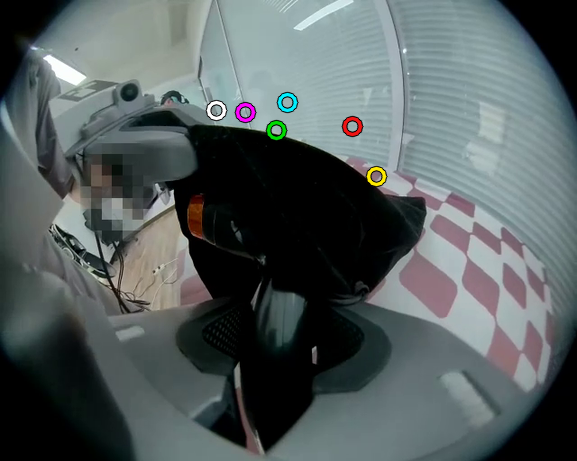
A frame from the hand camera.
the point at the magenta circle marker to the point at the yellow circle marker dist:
1159 millimetres
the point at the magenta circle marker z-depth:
915 millimetres
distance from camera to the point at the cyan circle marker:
548 millimetres
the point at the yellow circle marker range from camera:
334 millimetres
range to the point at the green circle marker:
752 millimetres
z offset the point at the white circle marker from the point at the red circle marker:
1118 millimetres
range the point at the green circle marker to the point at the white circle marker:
1654 millimetres
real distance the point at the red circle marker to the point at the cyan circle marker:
393 millimetres
